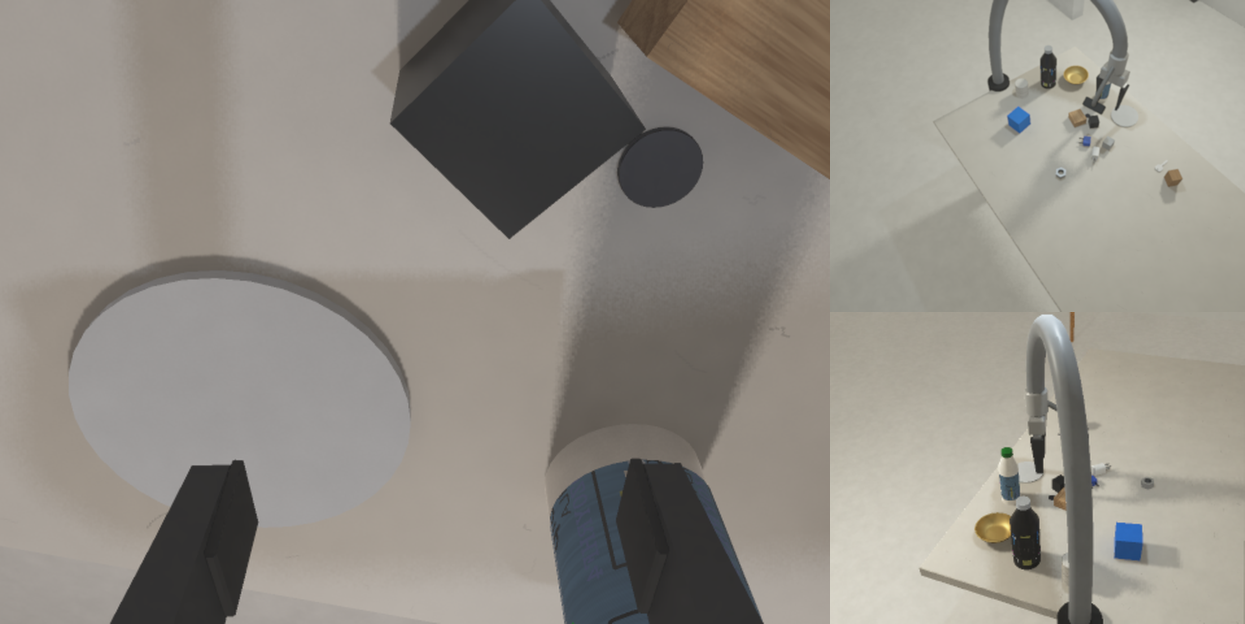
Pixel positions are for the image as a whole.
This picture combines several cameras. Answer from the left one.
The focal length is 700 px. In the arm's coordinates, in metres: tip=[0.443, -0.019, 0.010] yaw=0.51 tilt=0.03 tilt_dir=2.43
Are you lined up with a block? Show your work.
Block: at (511, 108)
Spot straight below the gripper: (440, 277)
Error right in the picture ≈ 0.013 m
Error up in the picture ≈ 0.057 m
Picture right, in the arm's axes = (cos(yaw), sin(yaw)) = (cos(0.51), sin(0.51)) = (0.873, 0.488)
Picture up, in the arm's axes = (-sin(yaw), cos(yaw)) = (-0.488, 0.873)
Move = error right * picture right + error up * picture up = 0.013 * (0.873, 0.488) + 0.057 * (-0.488, 0.873) = (-0.016, 0.056) m
Target = tip + move = (0.443, -0.019) + (-0.016, 0.056) = (0.427, 0.037) m
Distance to move = sqrt((-0.016)^2 + 0.056^2) = 0.058 m
Lined up (within 0.02 m)? 0.058 >= 0.02, so no
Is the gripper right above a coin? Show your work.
Coin: at (661, 167)
Spot straight below the gripper: (440, 277)
Error right in the picture ≈ 0.052 m
Error up in the picture ≈ 0.033 m
Picture right, in the arm's axes = (cos(yaw), sin(yaw)) = (cos(0.51), sin(0.51)) = (0.873, 0.488)
Picture up, in the arm's axes = (-sin(yaw), cos(yaw)) = (-0.488, 0.873)
Move = error right * picture right + error up * picture up = 0.052 * (0.873, 0.488) + 0.033 * (-0.488, 0.873) = (0.029, 0.054) m
Target = tip + move = (0.443, -0.019) + (0.029, 0.054) = (0.472, 0.035) m
Distance to move = sqrt(0.029^2 + 0.054^2) = 0.061 m
Lined up (within 0.02 m)? 0.061 >= 0.02, so no
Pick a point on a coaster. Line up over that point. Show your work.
Coaster: at (242, 392)
Spot straight below the gripper: (440, 277)
Error right in the picture ≈ -0.058 m
Error up in the picture ≈ -0.038 m
Picture right, in the arm's axes = (cos(yaw), sin(yaw)) = (cos(0.51), sin(0.51)) = (0.873, 0.488)
Picture up, in the arm's axes = (-sin(yaw), cos(yaw)) = (-0.488, 0.873)
Move = error right * picture right + error up * picture up = -0.058 * (0.873, 0.488) + (-0.038) * (-0.488, 0.873) = (-0.032, -0.061) m
Target = tip + move = (0.443, -0.019) + (-0.032, -0.061) = (0.411, -0.080) m
Distance to move = sqrt((-0.032)^2 + (-0.061)^2) = 0.069 m
Lined up before moving (within 0.02 m)? 0.069 >= 0.02, so no
